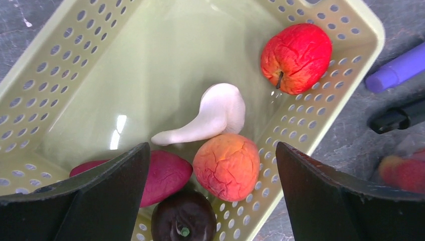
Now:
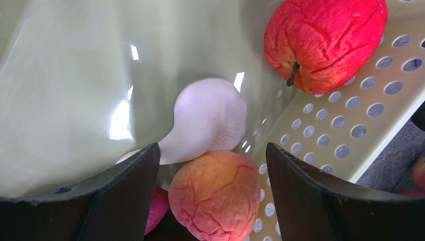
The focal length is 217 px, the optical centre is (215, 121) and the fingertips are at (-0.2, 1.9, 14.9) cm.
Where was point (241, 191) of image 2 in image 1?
[247, 156]
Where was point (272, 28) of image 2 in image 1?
[265, 51]
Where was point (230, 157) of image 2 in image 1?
[238, 136]
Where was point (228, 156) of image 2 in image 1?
[236, 136]
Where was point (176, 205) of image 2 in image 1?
[200, 168]
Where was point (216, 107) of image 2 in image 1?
[227, 103]
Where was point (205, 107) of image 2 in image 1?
[221, 101]
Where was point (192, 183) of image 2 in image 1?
[213, 150]
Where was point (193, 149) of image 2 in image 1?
[212, 130]
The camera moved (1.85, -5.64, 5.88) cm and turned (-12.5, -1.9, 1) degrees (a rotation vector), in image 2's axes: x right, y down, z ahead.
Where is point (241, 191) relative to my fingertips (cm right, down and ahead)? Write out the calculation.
Match in image 1: (247, 156)
Lens distortion: small
Without the rotation = (247, 156) rotated by (12.5, 1.9, -1) degrees = (254, 108)
Shift in y = 108 - 191 = -83 px
Pixels from centre = 108 - 121 = -13 px
Depth = (focal length × move down - pixels from centre × move ahead) / shift = (217 × (-5.64) - (-13) × 5.88) / (-83) = (-1223.88 - (-76.44)) / (-83) = -1147.44 / (-83) = 13.8 cm
Right of the camera = (x - centre x) × depth / focal length = (241 - 215) × 13.8 / 217 = 1.7 cm
Down from the camera = (y - centre y) × depth / focal length = (191 - 121) × 13.8 / 217 = 4.5 cm
From the fingertips = (right, down, depth) - fingertips = (1.7, 4.5, 13.8) - (-0.2, 1.9, 14.9) = (1.9, 2.6, -1.1) cm
Between the fingers? maybe
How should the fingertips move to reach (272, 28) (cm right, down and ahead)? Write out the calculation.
Match in image 1: (265, 51)
Lens distortion: small
Without the rotation = (265, 51) rotated by (12.5, 1.9, -1) degrees = (276, -8)
Shift in y = -8 - 28 = -36 px
Pixels from centre = -8 - 121 = -129 px
Depth = (focal length × move down - pixels from centre × move ahead) / shift = (217 × (-5.64) - (-129) × 5.88) / (-36) = (-1223.88 - (-758.52)) / (-36) = -465.36 / (-36) = 12.9 cm
Right of the camera = (x - centre x) × depth / focal length = (272 - 215) × 12.9 / 217 = 3.4 cm
Down from the camera = (y - centre y) × depth / focal length = (28 - 121) × 12.9 / 217 = -5.5 cm
From the fingertips = (right, down, depth) - fingertips = (3.4, -5.5, 12.9) - (-0.2, 1.9, 14.9) = (3.6, -7.4, -2.0) cm
Between the fingers? no
